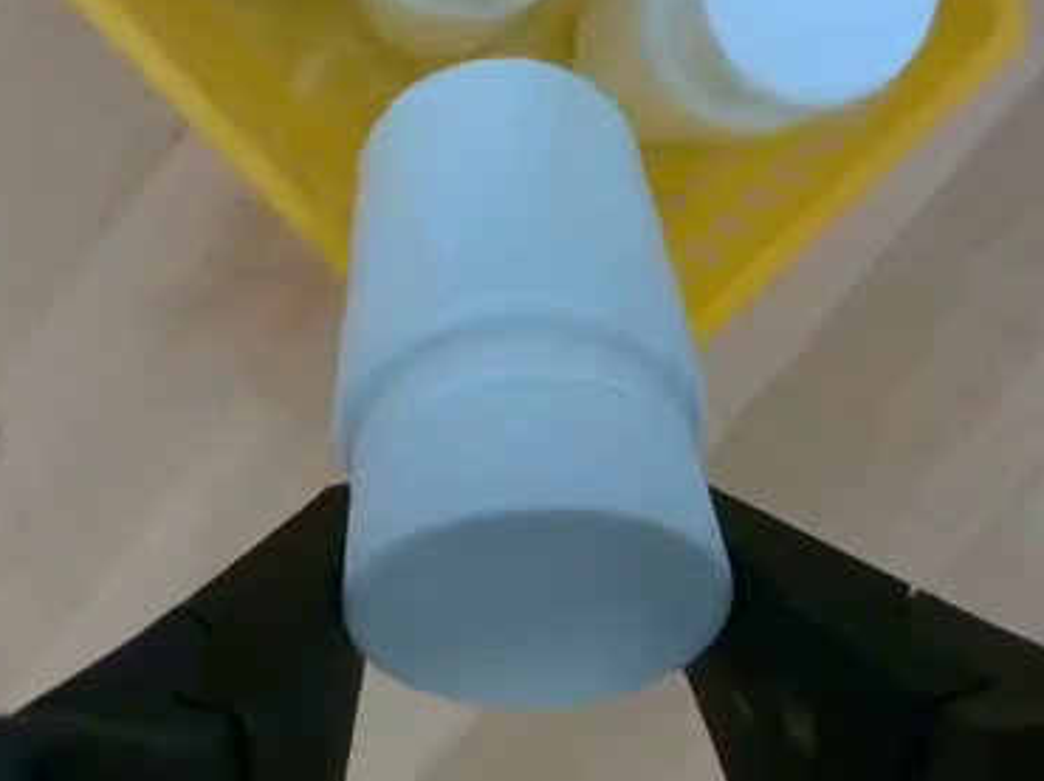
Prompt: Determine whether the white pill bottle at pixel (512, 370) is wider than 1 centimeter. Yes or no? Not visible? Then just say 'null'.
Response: yes

